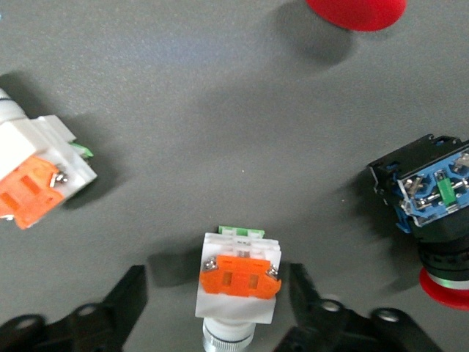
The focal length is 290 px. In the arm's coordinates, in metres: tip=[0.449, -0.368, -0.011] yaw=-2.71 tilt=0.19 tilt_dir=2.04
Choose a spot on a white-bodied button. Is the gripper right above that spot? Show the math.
White-bodied button: pixel (238, 283)
Spot straight below the gripper: (218, 286)
Offset right in the picture ≈ 0.011 m
Offset up in the picture ≈ 0.025 m
Picture right, in the arm's axes = (cos(yaw), sin(yaw)) = (cos(-2.71), sin(-2.71)) = (-0.908, -0.418)
Picture up, in the arm's axes = (-sin(yaw), cos(yaw)) = (0.418, -0.908)
Move = offset right × picture right + offset up × picture up = 0.011 × (-0.908, -0.418) + 0.025 × (0.418, -0.908) = (0.000, -0.027) m
Goal = tip + move = (0.449, -0.368) + (0.000, -0.027) = (0.449, -0.395) m
Length of the move = √(0.000² + (-0.027)²) = 0.027 m
Lined up (within 0.02 m)? 0.027 ≥ 0.02, so no
